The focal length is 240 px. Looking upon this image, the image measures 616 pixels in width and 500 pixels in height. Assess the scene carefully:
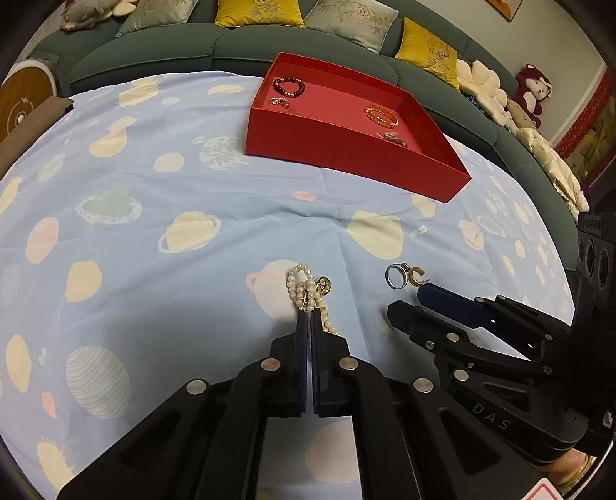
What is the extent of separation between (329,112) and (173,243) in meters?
0.264

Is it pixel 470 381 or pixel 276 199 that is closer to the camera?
pixel 470 381

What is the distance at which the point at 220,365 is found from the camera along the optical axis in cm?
11.5

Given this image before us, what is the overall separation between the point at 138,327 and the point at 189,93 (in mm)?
298

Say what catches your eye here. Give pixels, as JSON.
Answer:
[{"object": "pearl bracelet", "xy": [304, 286]}]

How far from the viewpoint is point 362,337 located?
0.479 feet

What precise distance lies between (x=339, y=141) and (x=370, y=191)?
57mm

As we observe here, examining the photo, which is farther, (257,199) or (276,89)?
(276,89)

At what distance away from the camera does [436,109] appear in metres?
0.760

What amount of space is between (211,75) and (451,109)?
100.5 cm

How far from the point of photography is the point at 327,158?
0.204 metres

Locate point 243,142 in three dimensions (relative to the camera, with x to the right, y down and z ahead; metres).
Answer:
(-0.064, -0.112, 0.206)

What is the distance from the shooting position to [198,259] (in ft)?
0.461

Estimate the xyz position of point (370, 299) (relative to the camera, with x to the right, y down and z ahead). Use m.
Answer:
(0.042, 0.028, 0.161)

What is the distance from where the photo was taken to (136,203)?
14.5 centimetres

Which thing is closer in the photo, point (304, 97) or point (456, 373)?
point (456, 373)

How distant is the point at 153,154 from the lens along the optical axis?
17.2 cm

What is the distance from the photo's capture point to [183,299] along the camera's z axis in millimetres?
126
